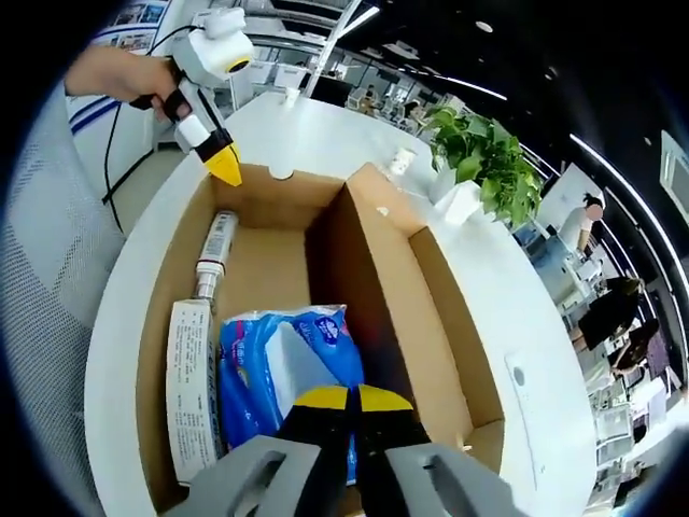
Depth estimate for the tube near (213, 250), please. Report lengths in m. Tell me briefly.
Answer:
About 0.192 m from the camera.
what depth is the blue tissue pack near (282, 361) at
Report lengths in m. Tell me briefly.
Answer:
Looks like 0.126 m.
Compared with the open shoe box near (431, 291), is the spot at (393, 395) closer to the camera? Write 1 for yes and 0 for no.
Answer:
1
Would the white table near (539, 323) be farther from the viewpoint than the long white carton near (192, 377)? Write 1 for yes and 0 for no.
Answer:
1
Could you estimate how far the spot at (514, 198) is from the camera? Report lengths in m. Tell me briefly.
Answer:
0.408 m, roughly.
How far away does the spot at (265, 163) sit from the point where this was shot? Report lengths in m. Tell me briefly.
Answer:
0.384 m, roughly.
